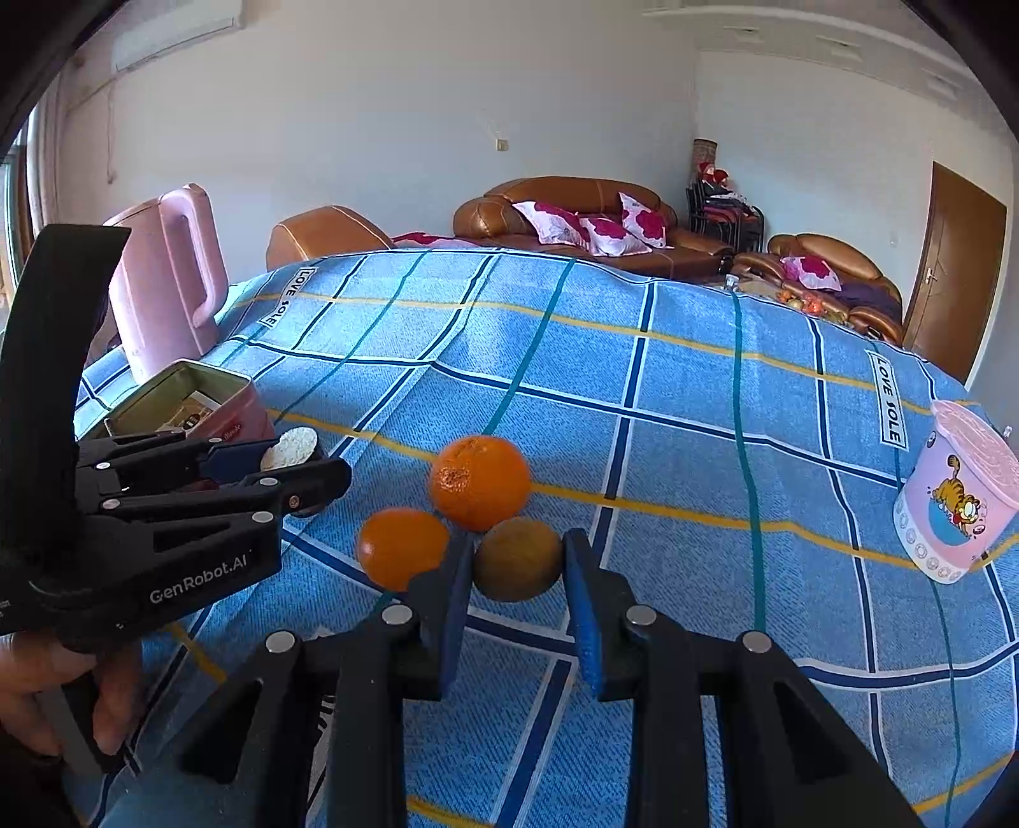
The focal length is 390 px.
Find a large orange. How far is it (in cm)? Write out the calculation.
Pixel: (481, 481)
Edge pixels: (433, 505), (524, 458)
Size in pixels = √((524 − 433)² + (505 − 458)²) = 102 px
Actual size ≈ 4.5 cm
Depth = focal length × actual size / size in pixels = 390 × 4.5 / 102 = 17.2 cm
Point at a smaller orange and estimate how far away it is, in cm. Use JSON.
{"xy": [400, 547], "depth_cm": 14.3}
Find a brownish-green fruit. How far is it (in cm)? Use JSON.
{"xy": [518, 559], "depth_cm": 10.7}
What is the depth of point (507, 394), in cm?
25.9
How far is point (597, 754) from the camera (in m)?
0.097
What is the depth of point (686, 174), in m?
3.118
